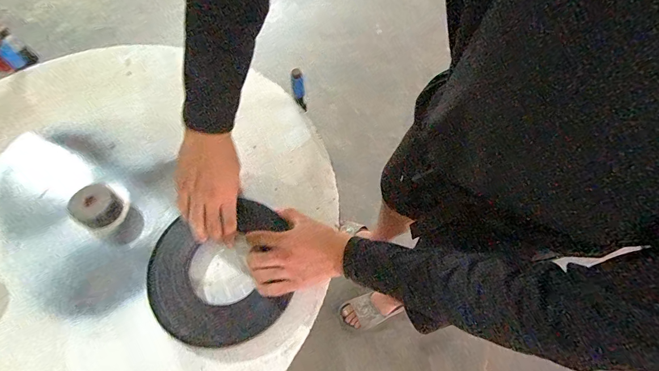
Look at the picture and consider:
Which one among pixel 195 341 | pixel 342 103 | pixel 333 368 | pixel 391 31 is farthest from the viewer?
pixel 391 31

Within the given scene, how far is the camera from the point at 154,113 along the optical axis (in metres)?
0.687

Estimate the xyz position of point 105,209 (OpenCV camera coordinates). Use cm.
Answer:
(-36.0, 3.9, 55.7)

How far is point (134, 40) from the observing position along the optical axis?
2217 mm

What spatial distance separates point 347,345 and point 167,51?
124.2 centimetres

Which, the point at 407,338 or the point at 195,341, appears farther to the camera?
the point at 407,338

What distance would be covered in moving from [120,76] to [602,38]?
32.18 inches

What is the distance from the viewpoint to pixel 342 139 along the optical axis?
5.817 feet

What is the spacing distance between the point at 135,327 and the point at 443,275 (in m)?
0.447

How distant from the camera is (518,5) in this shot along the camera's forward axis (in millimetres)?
381

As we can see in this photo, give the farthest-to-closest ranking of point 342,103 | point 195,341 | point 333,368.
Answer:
point 342,103 > point 333,368 > point 195,341

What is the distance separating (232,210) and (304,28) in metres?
1.808

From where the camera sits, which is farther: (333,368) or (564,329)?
(333,368)

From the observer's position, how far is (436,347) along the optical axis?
4.601 ft

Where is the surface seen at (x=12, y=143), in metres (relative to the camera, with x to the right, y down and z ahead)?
(-0.583, -0.077, 0.638)

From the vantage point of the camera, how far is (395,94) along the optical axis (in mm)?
1882

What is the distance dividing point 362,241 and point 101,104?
59.3 cm

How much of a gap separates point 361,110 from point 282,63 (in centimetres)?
62.1

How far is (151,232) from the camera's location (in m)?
0.571

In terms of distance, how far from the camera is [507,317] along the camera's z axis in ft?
1.252

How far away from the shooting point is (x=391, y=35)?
7.019ft

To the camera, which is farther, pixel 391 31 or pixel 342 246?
pixel 391 31

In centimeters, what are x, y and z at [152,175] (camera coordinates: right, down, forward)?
(-31.8, -1.8, 62.3)
